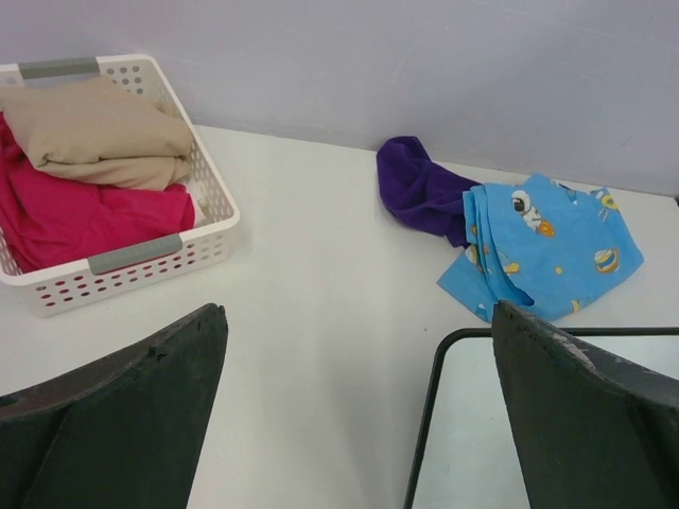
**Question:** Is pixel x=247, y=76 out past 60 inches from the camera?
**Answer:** no

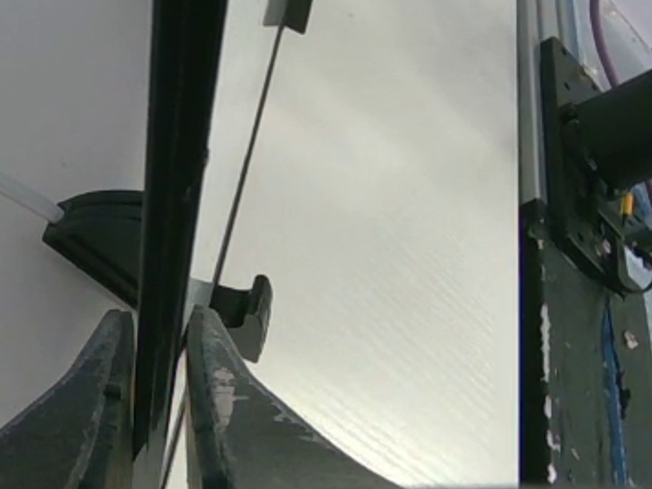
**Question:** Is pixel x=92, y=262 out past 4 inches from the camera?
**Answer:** yes

